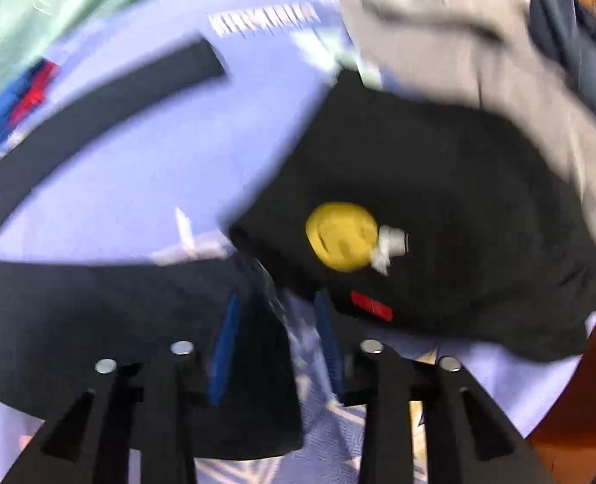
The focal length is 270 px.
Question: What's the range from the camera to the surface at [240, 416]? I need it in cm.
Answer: Depth: 12.0 cm.

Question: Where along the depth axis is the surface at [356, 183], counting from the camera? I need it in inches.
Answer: It's about 6.6 in away.

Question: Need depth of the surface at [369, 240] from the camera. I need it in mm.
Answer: Depth: 149 mm.

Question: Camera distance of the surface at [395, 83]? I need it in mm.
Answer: I'd estimate 255 mm.

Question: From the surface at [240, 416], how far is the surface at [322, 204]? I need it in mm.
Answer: I get 134 mm.

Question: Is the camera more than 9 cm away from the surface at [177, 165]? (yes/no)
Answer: yes

